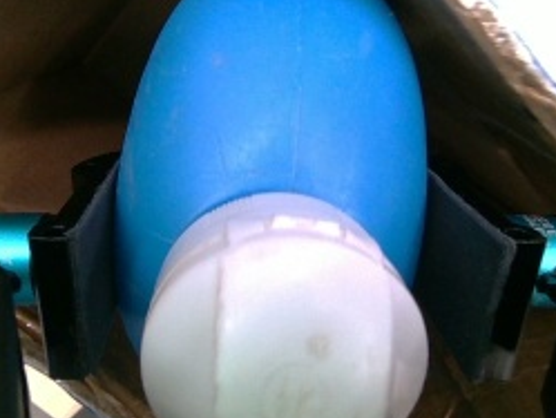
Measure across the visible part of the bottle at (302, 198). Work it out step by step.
True span ≈ 5.6 cm
Edge pixels: (117, 198), (423, 198)
Span in the image = 423 - 117 = 306 px
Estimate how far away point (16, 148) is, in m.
0.136
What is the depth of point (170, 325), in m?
0.060
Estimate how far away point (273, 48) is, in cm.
8.4
